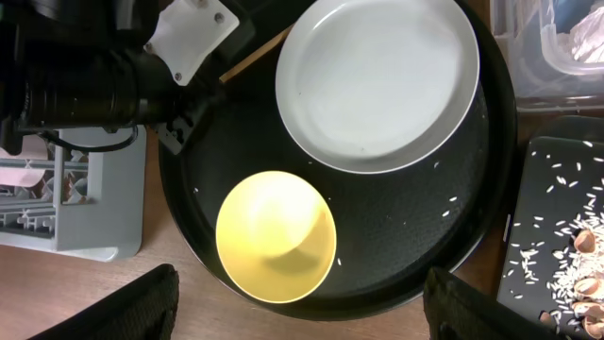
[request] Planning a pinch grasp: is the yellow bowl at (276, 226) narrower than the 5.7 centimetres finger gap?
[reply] Nope.
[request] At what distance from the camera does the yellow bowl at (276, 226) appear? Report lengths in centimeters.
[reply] 32.0 centimetres.
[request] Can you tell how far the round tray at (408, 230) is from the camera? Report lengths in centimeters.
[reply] 28.8 centimetres.
